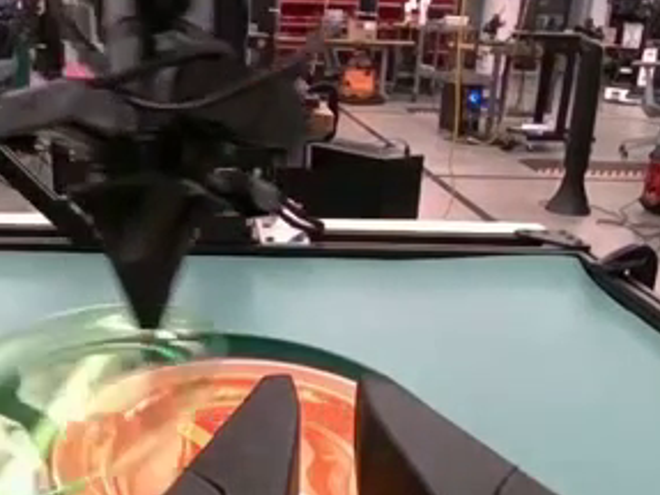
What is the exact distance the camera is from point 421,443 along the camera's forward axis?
8.3cm

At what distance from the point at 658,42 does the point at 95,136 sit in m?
4.509

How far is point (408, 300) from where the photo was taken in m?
0.675

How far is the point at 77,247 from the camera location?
0.752 meters

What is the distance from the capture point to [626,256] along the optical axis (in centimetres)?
75.2

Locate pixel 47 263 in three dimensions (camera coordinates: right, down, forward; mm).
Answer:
(-280, 16, 715)

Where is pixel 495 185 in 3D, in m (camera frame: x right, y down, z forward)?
(0.802, -0.299, 3.832)

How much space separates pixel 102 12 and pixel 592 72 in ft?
11.283

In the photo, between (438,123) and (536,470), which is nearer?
(536,470)

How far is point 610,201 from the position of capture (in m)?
3.833

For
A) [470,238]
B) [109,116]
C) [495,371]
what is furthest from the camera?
[470,238]

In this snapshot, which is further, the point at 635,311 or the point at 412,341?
the point at 635,311

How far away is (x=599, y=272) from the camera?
0.743 metres

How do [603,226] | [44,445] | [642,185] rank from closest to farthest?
[44,445] < [603,226] < [642,185]

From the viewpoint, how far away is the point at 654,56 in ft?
14.246

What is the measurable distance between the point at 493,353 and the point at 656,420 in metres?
0.123

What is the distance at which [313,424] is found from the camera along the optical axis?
0.406 metres

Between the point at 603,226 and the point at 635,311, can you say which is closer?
the point at 635,311

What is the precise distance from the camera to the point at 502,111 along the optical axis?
172.44 inches

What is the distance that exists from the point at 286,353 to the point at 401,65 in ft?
13.827

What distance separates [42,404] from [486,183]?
142.11 inches

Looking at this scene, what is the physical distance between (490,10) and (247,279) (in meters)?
4.067

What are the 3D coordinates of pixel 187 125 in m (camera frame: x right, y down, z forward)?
(-0.071, -0.060, 0.368)
